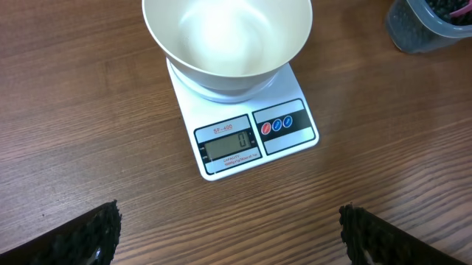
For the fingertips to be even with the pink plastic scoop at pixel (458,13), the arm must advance 26.3 cm.
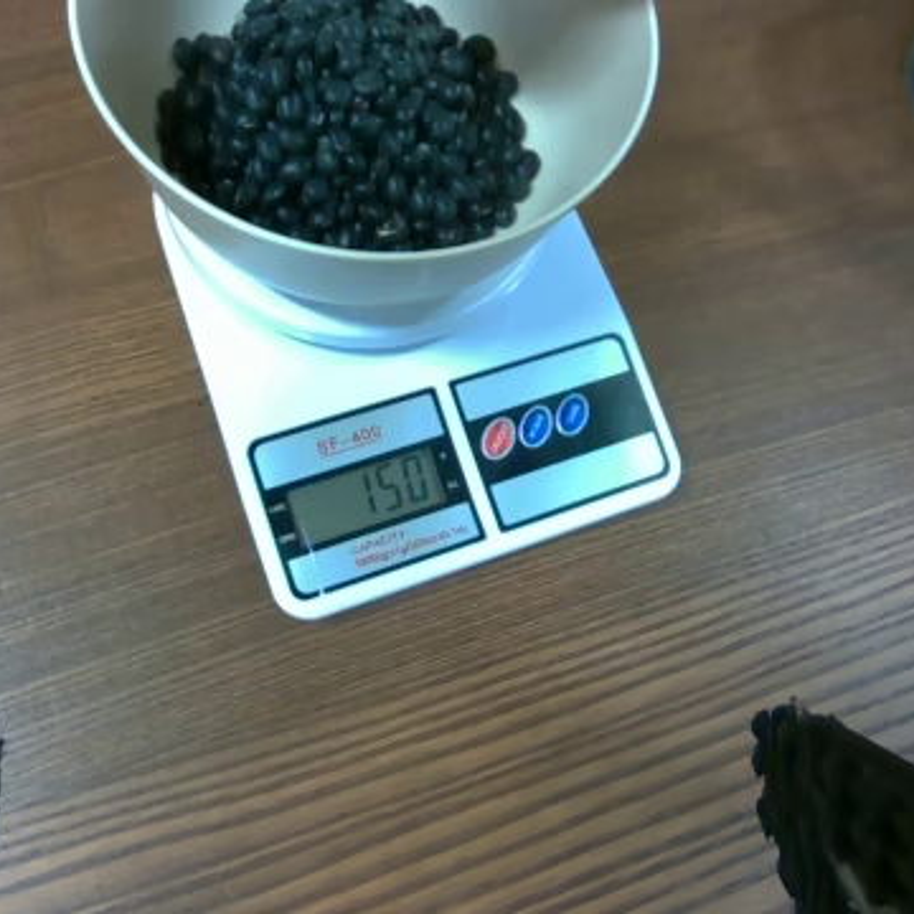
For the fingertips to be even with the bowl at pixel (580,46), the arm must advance 23.8 cm.
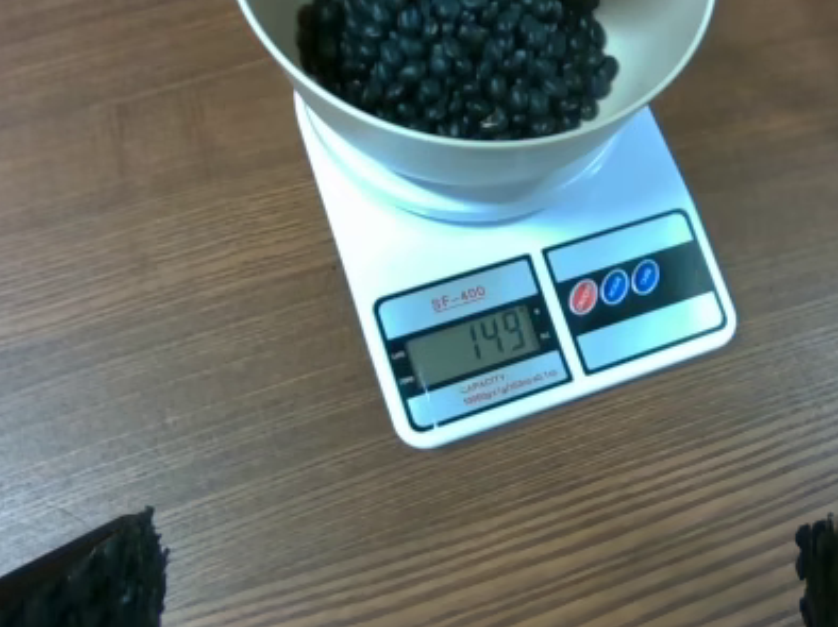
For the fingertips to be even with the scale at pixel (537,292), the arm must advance 19.0 cm.
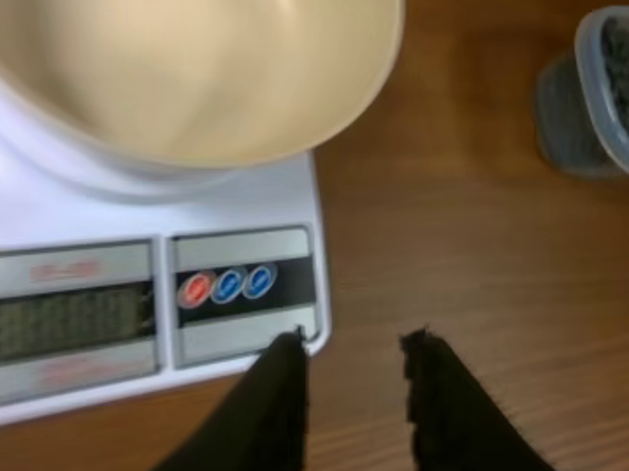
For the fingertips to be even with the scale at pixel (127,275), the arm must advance 11.9 cm.
